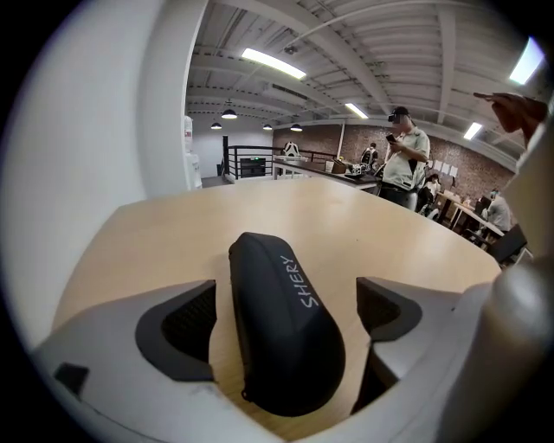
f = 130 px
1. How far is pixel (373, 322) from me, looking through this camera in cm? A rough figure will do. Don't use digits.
seven centimetres
